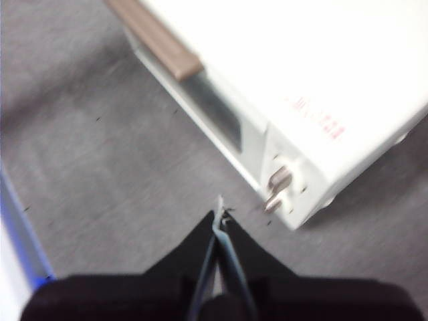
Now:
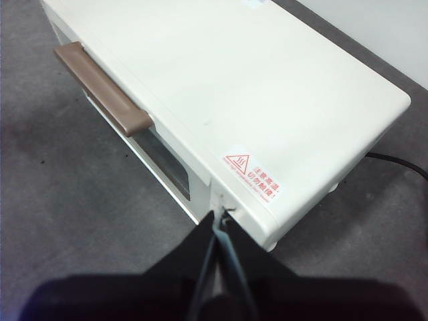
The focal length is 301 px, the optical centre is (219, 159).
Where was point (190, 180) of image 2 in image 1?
[243, 130]
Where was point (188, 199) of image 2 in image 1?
[240, 152]
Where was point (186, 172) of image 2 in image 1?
[239, 121]
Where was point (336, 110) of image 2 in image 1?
[414, 43]
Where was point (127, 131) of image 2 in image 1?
[178, 75]
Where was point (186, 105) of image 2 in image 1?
[239, 46]
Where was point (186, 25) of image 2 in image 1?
out of view
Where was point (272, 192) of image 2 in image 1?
[337, 136]
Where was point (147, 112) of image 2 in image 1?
[197, 56]
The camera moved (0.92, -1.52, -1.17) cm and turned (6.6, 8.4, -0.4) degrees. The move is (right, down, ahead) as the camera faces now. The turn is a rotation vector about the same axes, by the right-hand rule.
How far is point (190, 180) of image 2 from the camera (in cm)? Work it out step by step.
Same point in image 1: (243, 130)
Lens distortion: small
Without the rotation = (243, 130) rotated by (-6.6, -8.4, 0.4) degrees = (199, 165)
Disparity in y = 165 - 180 = -15 px
Pixels from centre = 165 - 159 = 6 px
Depth = (focal length * move down - pixels from centre * move ahead) / disparity = (301 * (-1.52) - 6 * (-1.17)) / (-15) = (-457.52 - (-7.02)) / (-15) = -450.5 / (-15) = 30.0 cm
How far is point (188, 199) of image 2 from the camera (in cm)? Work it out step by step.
Same point in image 1: (240, 152)
Lens distortion: small
Without the rotation = (240, 152) rotated by (-6.6, -8.4, 0.4) degrees = (196, 187)
Disparity in y = 187 - 199 = -12 px
Pixels from centre = 187 - 159 = 28 px
Depth = (focal length * move down - pixels from centre * move ahead) / disparity = (301 * (-1.52) - 28 * (-1.17)) / (-12) = (-457.52 - (-32.76)) / (-12) = -424.76 / (-12) = 35.4 cm
